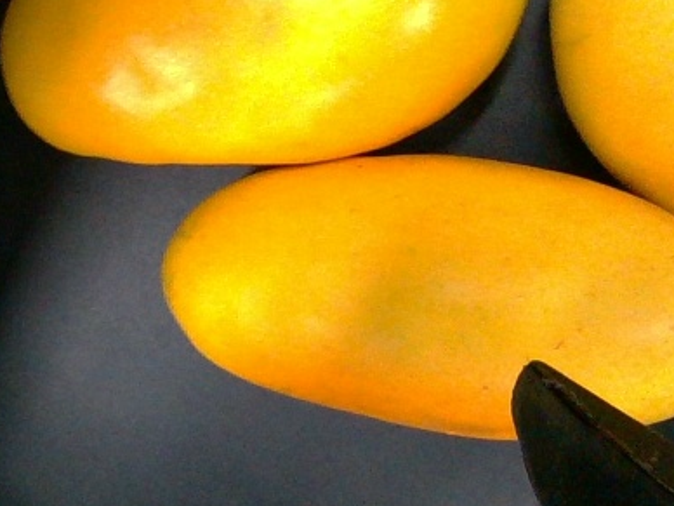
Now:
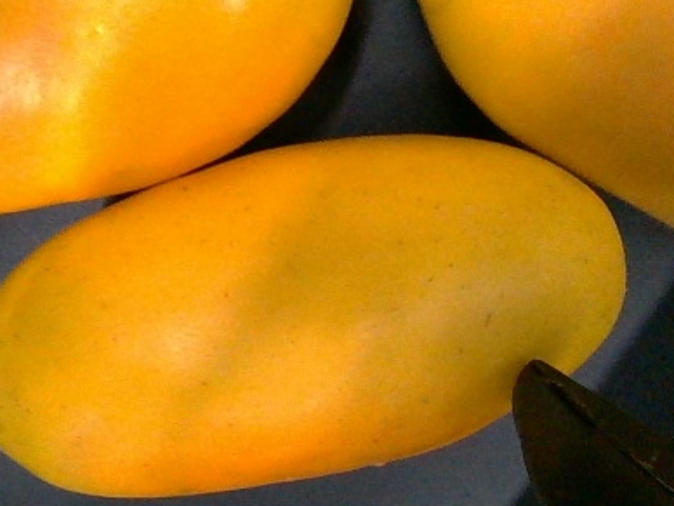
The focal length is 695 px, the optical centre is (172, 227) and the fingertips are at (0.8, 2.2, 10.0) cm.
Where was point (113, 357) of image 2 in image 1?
[269, 277]
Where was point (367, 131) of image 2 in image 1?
[497, 155]
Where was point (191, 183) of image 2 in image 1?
[362, 165]
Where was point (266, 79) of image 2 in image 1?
[428, 93]
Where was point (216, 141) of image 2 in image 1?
[375, 137]
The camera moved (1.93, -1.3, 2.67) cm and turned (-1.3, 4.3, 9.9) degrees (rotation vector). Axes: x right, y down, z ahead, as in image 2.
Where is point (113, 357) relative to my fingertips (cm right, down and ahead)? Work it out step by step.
Match in image 1: (269, 277)
Lens distortion: small
With the camera's turn undone = (269, 277) rotated by (1.3, -4.3, -9.9) degrees = (222, 248)
Parallax in x = 222 - 113 = 109 px
Pixels from centre = 222 - 172 = 50 px
Depth = (focal length * move right - pixels from centre * move ahead) / parallax = (695 * 1.93 - 50 * 2.67) / 109 = (1341.35 - 133.5) / 109 = 1207.85 / 109 = 11.1 cm
Right of the camera = (x - centre x) * depth / focal length = (113 - 172) * 11.1 / 695 = -0.9 cm
Down from the camera = (y - centre y) * depth / focal length = (357 - 227) * 11.1 / 695 = 2.1 cm
Offset = (right, down, depth) - fingertips = (-0.9, 2.1, 11.1) - (0.8, 2.2, 10.0) = (-1.7, -0.1, 1.1) cm
Is that point where the fingertips would close? maybe
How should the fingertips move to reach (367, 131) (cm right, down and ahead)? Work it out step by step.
Match in image 1: (497, 155)
Lens distortion: small
With the camera's turn undone = (497, 155) rotated by (1.3, -4.3, -9.9) degrees = (419, 93)
Parallax in x = 419 - 367 = 52 px
Pixels from centre = 419 - 172 = 247 px
Depth = (focal length * move right - pixels from centre * move ahead) / parallax = (695 * 1.93 - 247 * 2.67) / 52 = (1341.35 - 659.49) / 52 = 681.86 / 52 = 13.1 cm
Right of the camera = (x - centre x) * depth / focal length = (367 - 172) * 13.1 / 695 = 3.7 cm
Down from the camera = (y - centre y) * depth / focal length = (131 - 227) * 13.1 / 695 = -1.8 cm
Offset = (right, down, depth) - fingertips = (3.7, -1.8, 13.1) - (0.8, 2.2, 10.0) = (2.9, -4.0, 3.1) cm
Is that point where the fingertips would close? no
